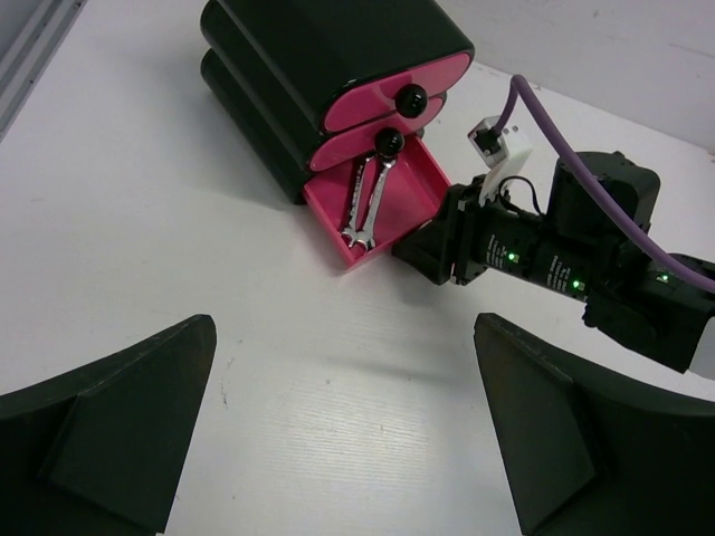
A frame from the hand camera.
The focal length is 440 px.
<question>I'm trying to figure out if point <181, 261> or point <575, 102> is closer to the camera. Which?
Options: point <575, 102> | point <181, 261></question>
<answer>point <181, 261></answer>
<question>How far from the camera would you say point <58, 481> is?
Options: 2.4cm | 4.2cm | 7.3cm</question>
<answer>7.3cm</answer>
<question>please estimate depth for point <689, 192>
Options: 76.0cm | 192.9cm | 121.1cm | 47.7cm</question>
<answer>76.0cm</answer>
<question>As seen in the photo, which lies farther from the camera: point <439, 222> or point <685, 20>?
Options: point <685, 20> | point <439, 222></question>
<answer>point <685, 20></answer>
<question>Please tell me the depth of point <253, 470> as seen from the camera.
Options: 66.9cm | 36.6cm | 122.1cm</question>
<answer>36.6cm</answer>
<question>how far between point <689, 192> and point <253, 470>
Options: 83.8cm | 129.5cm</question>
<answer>83.8cm</answer>
